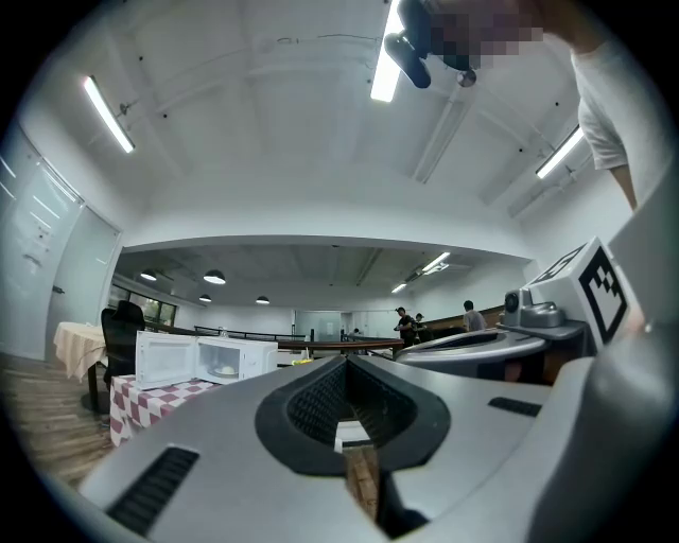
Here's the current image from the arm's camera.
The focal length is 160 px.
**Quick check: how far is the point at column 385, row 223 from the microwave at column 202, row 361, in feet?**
7.2 feet

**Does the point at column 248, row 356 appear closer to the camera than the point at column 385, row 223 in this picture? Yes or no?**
Yes

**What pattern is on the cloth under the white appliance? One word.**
Checkered

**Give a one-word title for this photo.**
Workspace

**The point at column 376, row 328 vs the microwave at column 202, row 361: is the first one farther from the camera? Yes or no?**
Yes

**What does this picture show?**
A fisheye view from a gripper shows a large white room with an open microwave on a cloth-covered table, ceiling lights and a few people in the background.

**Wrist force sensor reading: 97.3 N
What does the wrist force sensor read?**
97.3 N

